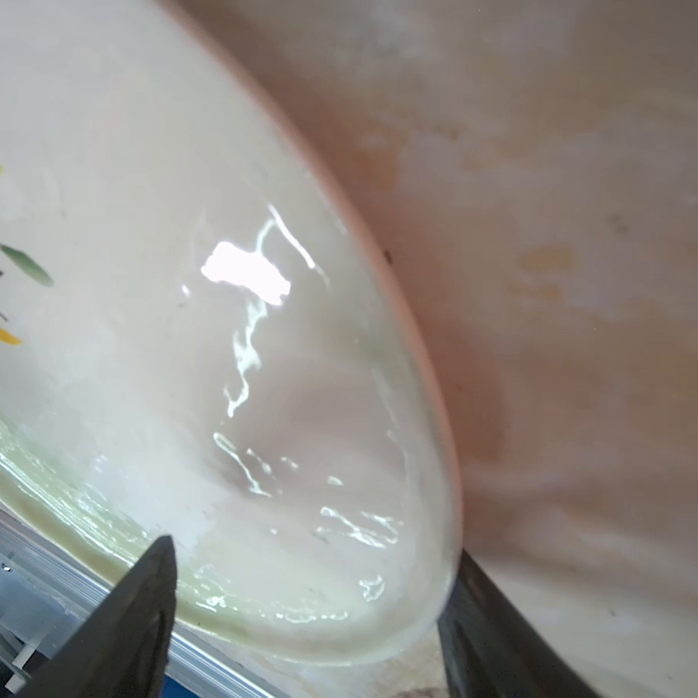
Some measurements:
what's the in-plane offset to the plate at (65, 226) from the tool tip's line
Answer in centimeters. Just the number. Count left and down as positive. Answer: [+4.3, -7.3]
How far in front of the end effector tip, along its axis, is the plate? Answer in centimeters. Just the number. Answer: 0.9
